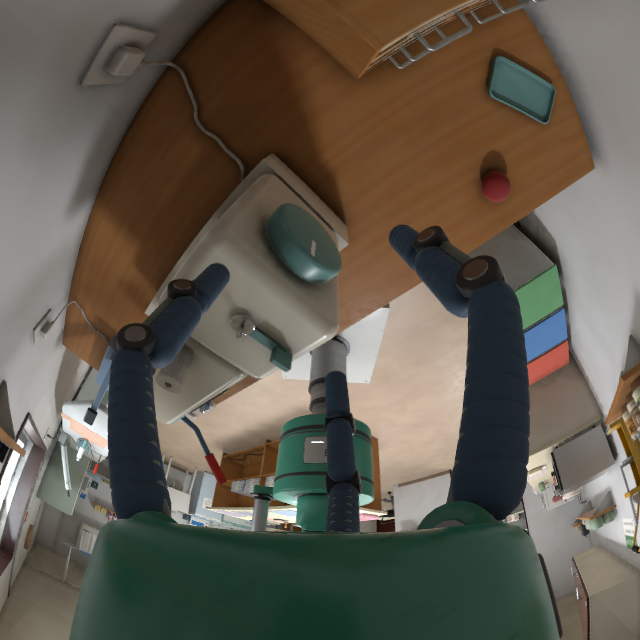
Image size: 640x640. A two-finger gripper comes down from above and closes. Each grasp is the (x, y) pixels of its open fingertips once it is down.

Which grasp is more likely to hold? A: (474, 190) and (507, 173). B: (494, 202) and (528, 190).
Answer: A

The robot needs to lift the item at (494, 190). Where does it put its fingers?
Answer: [[483, 202], [502, 166]]

